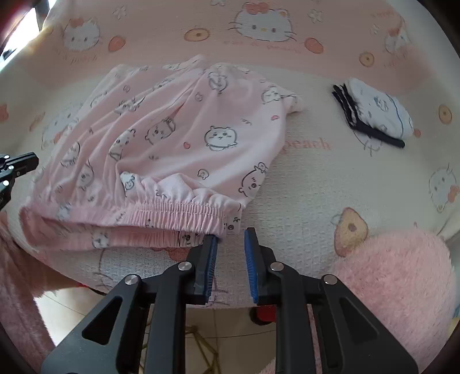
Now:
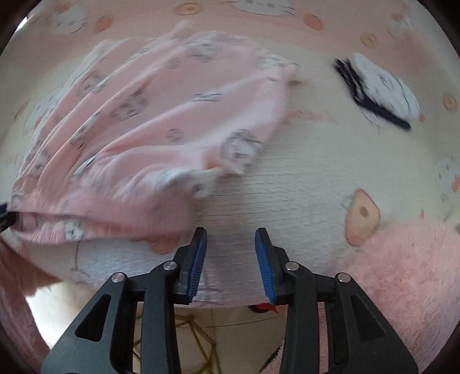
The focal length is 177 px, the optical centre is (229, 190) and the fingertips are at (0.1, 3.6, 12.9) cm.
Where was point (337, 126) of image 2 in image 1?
[330, 151]
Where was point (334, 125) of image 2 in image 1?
[327, 150]
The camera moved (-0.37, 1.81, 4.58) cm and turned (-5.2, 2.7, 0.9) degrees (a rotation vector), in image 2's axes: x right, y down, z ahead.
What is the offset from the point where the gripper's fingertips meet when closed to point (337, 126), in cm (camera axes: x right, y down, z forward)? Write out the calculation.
In image 1: (330, 151)
Lens distortion: too large to triangulate
Depth by eye ≈ 18.0 cm
Right of the camera ≈ 13.3 cm
Down from the camera ≈ -8.0 cm
From the fingertips = (right, down, depth) - fingertips = (13.3, -8.0, 18.0) - (0.1, 3.6, 12.9) = (13.2, -11.6, 5.1) cm
Between the fingers? no
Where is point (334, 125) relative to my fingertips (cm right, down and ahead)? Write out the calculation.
In image 1: (327, 150)
Lens distortion: too large to triangulate
Depth by eye ≈ 18.0 cm
Right of the camera ≈ 12.8 cm
Down from the camera ≈ -8.0 cm
From the fingertips = (right, down, depth) - fingertips = (12.8, -8.0, 18.0) - (0.1, 3.6, 12.9) = (12.7, -11.6, 5.1) cm
Between the fingers? no
